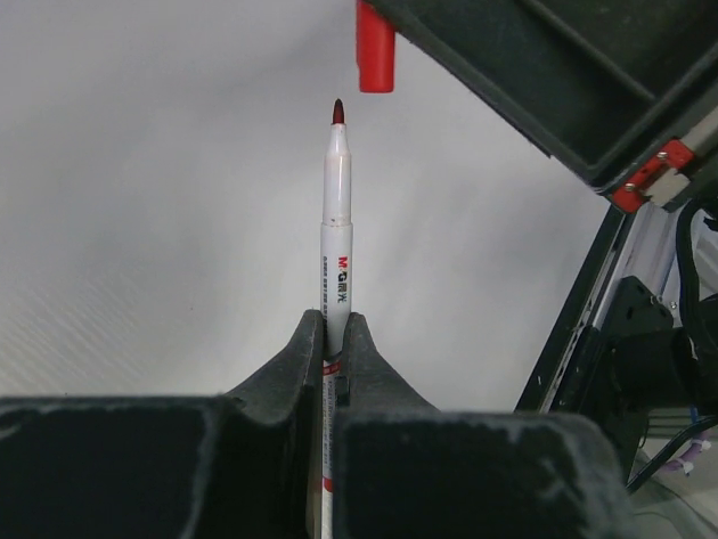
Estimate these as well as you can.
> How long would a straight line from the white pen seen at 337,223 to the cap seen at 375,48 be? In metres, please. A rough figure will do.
About 0.05 metres.
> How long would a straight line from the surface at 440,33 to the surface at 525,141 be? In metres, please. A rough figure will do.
About 0.37 metres.
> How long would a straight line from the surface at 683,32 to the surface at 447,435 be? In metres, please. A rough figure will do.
About 0.13 metres.
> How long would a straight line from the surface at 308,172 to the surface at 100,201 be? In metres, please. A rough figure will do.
About 0.14 metres.
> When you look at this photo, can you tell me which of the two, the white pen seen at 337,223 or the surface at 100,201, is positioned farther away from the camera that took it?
The surface at 100,201.
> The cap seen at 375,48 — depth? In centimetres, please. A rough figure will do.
About 13 centimetres.
